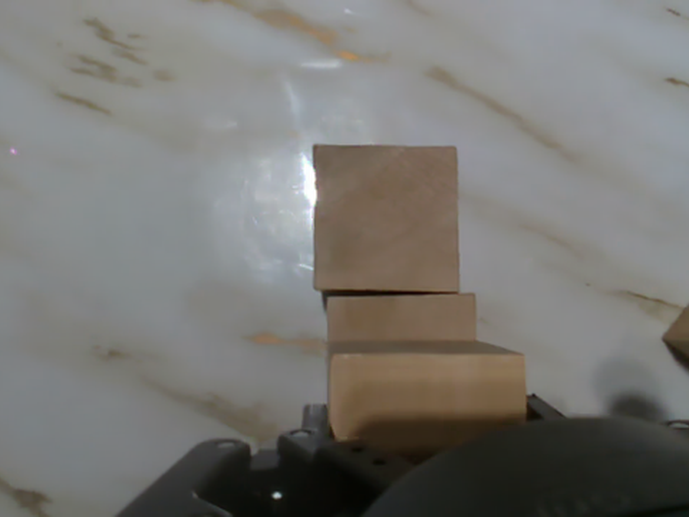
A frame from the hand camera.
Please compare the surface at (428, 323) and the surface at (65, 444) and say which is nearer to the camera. the surface at (428, 323)
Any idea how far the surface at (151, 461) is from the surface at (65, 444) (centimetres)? ~4.3cm
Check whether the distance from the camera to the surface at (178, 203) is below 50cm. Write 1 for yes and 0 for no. 1
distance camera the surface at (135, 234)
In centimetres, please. The camera is 31.7cm from the surface at (135, 234).
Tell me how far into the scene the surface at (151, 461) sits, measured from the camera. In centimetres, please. Roughly 31.0cm.
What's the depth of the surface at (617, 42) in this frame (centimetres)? Roughly 32.4cm.
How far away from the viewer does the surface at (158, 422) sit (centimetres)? The camera is 31.1cm from the surface at (158, 422).
